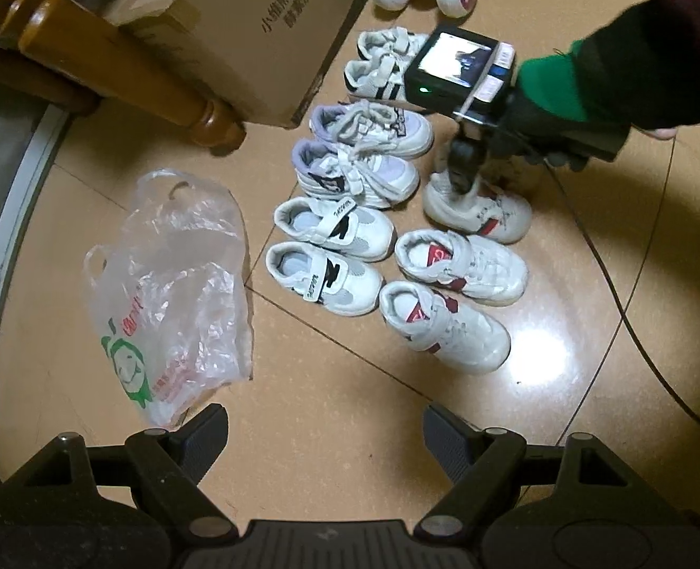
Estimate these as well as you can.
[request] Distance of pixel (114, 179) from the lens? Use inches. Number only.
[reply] 30.9
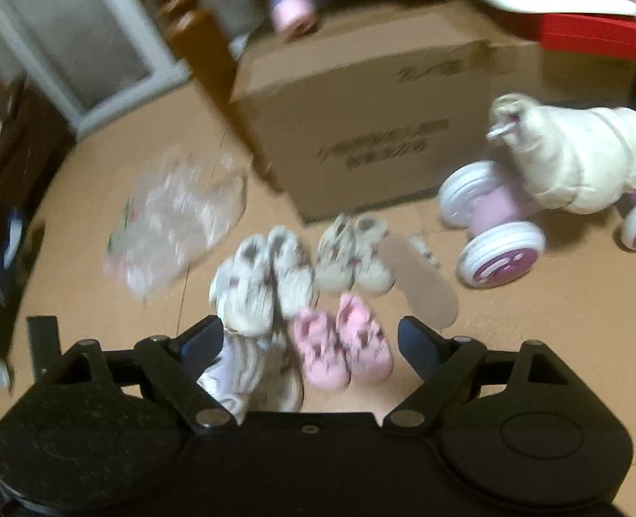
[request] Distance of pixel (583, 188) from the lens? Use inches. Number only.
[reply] 10.6
